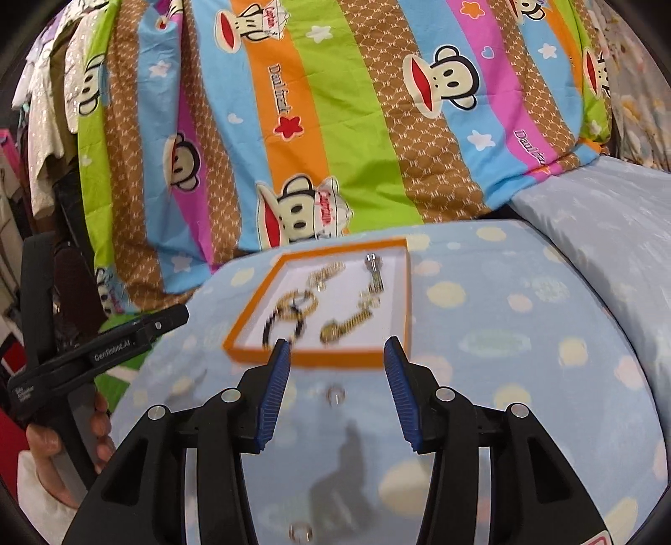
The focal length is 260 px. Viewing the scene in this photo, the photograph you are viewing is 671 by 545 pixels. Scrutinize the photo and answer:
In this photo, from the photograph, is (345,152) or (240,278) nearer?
(240,278)

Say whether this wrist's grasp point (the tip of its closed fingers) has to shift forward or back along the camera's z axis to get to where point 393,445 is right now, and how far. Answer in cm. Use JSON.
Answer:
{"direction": "forward", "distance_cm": 4.3}

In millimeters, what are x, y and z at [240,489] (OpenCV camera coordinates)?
(-23, 49, 44)

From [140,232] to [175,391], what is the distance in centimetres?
45.3

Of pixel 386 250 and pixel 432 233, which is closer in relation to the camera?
pixel 386 250

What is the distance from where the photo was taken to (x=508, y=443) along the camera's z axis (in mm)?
53

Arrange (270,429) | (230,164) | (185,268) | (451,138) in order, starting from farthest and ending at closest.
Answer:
(185,268), (230,164), (451,138), (270,429)

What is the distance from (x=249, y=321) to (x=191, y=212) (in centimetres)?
48.8

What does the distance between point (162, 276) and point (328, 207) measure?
472 mm

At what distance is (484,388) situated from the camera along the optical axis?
184mm

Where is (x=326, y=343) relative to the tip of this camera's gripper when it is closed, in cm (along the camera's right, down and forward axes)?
(-1.4, 3.2, 15.6)

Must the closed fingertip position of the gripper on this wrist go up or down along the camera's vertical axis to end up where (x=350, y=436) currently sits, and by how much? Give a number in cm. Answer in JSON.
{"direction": "down", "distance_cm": 9.1}

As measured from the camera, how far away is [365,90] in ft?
1.583

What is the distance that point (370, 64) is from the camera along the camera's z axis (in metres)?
0.456

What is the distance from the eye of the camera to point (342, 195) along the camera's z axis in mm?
533

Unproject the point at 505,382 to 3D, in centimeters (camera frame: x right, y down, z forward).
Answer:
(14.6, 8.7, 18.0)

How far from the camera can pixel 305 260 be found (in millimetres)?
429

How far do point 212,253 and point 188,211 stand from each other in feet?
0.493

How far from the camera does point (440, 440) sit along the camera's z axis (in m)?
0.062

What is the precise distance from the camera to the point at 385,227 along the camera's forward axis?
510 mm

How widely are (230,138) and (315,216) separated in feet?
0.944

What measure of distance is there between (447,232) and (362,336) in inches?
9.85

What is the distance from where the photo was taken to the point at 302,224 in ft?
1.758

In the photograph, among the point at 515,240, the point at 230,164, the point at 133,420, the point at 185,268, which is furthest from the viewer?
the point at 185,268

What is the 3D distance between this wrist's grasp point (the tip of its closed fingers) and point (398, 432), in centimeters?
10.9

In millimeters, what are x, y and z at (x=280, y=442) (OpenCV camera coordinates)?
(-51, 143, 198)

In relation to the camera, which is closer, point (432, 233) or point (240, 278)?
point (432, 233)
